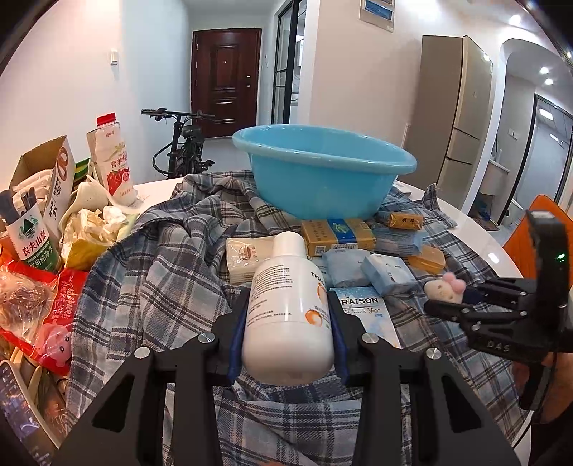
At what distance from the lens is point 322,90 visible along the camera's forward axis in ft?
4.15

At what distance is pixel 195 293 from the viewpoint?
183 mm

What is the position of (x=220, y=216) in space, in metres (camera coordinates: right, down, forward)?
(-0.096, -0.034, 0.316)

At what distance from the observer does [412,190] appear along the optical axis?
51.0 centimetres

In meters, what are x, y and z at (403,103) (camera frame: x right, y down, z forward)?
(0.999, -1.143, 1.398)

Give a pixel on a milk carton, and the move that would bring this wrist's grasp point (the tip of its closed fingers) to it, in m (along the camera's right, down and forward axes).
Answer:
[113, 161], offset (-0.311, -0.175, 0.159)

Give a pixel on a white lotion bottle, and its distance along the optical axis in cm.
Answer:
(288, 315), 8.1 cm

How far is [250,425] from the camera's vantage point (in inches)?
4.46

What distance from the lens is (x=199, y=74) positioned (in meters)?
2.75

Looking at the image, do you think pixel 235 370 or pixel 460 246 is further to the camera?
pixel 460 246

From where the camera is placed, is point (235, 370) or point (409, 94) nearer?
point (235, 370)

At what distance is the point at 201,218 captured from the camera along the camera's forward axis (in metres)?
0.25

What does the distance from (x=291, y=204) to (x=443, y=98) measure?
175.2 cm

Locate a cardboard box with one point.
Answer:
[47,179]

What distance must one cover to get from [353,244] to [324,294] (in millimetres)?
164

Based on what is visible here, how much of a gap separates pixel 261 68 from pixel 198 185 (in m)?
3.68

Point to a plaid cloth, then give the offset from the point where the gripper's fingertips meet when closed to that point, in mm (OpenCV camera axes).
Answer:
[161, 283], offset (-114, 6, 47)

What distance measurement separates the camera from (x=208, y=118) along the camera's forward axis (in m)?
1.18

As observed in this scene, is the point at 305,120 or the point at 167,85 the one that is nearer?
the point at 305,120

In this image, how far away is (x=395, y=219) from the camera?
10.87 inches

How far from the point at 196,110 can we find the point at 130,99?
262.1 centimetres

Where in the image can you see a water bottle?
(30, 240)

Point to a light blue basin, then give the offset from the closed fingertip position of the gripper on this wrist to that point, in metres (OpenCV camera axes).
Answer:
[319, 172], offset (0.039, -0.111, 0.112)
